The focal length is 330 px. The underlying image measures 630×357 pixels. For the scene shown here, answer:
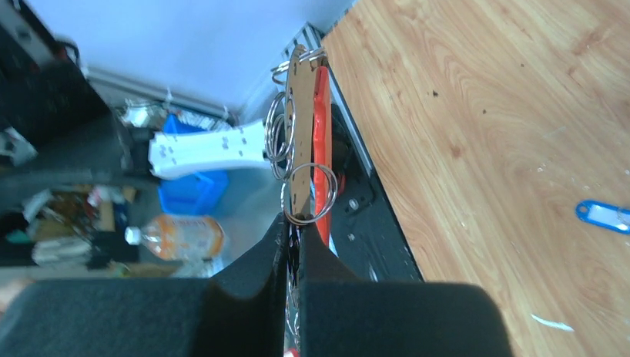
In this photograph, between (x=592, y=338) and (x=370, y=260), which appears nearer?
(x=592, y=338)

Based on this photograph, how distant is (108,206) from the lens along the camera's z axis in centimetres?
369.2

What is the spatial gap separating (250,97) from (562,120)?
636 mm

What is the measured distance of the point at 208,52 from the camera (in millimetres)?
675

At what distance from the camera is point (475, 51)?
42.4cm

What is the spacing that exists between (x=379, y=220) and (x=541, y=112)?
24.1cm

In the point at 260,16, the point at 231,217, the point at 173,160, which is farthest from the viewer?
the point at 231,217

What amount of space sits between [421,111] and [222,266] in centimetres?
57.0

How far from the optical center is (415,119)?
0.474 metres

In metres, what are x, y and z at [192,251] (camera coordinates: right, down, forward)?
(-0.274, 0.163, 0.734)

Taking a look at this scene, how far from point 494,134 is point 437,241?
0.486ft

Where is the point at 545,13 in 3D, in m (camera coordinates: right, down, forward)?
(0.261, -0.187, 0.373)

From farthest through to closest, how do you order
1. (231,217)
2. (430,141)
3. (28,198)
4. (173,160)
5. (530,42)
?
(231,217)
(173,160)
(430,141)
(530,42)
(28,198)

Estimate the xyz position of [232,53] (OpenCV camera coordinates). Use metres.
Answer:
(-0.175, -0.264, 0.693)

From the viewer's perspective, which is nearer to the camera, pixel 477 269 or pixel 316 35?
pixel 477 269

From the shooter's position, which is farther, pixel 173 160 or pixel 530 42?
pixel 173 160

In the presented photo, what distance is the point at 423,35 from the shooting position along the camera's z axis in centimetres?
48.2

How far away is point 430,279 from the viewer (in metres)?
0.427

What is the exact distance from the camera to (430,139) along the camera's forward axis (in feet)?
1.487

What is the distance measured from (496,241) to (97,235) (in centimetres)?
390.1

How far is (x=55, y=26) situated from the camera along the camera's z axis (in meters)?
0.548

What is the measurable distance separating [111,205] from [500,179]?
4200mm

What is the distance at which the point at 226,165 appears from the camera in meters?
0.488
